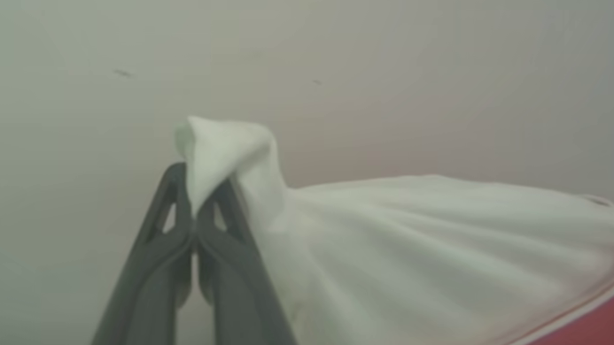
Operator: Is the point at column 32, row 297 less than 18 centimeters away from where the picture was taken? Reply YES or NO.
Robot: NO
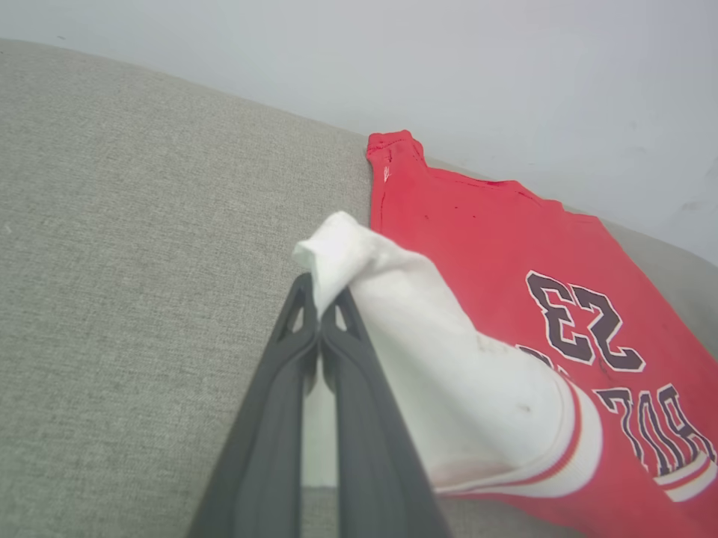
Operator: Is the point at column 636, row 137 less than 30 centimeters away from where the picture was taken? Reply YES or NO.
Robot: NO
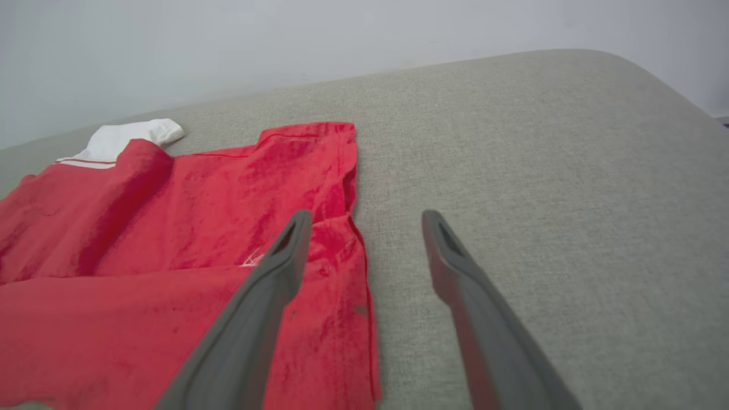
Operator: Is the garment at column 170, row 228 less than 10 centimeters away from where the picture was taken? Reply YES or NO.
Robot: NO
